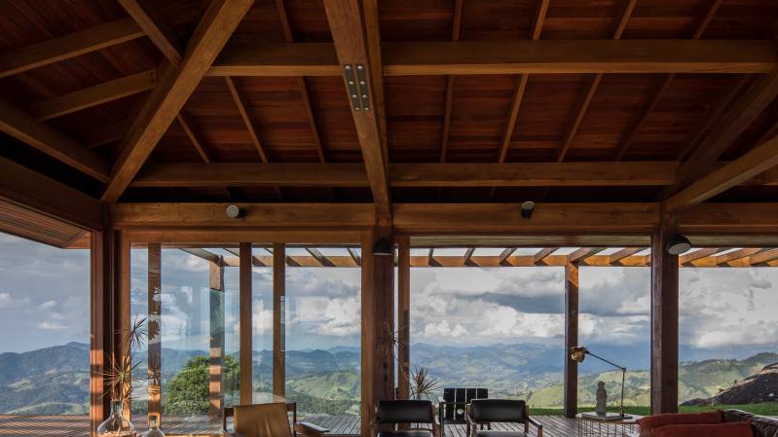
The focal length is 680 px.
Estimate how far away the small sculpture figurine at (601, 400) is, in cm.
635.0
